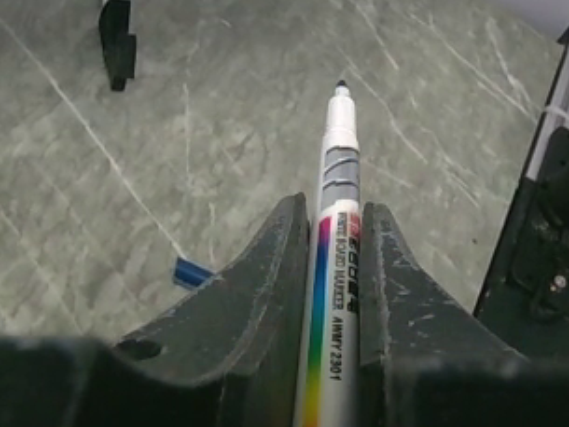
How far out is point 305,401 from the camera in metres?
0.104

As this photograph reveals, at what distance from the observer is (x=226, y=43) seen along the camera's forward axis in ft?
1.918

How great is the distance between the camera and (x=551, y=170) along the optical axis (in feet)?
2.012

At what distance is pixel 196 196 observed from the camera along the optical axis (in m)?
0.494

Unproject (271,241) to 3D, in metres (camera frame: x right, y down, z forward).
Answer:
(-0.002, 0.004, 0.118)

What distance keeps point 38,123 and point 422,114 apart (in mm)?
302

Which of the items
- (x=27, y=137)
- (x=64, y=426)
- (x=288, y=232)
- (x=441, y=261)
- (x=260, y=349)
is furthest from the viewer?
(x=441, y=261)

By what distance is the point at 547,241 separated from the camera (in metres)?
0.556

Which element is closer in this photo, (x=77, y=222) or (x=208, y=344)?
(x=208, y=344)

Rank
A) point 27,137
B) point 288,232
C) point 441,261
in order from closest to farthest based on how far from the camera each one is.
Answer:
point 288,232, point 27,137, point 441,261

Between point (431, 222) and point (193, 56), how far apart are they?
223 mm

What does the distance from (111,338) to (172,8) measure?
28.5 centimetres

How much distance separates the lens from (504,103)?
25.84 inches

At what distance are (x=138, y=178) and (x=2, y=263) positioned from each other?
3.89 inches

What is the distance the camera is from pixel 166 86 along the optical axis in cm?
54.0

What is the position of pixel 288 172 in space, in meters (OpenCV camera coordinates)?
(0.004, -0.030, 0.531)

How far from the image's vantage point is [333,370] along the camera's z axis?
10.6 cm

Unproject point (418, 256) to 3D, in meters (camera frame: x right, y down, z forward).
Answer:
(0.097, 0.031, 0.524)

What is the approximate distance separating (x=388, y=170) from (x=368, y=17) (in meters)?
0.180

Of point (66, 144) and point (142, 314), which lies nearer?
point (142, 314)

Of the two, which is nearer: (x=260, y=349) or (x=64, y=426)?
(x=64, y=426)

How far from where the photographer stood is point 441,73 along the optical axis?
0.650 metres

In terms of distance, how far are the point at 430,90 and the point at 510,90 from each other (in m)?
0.094
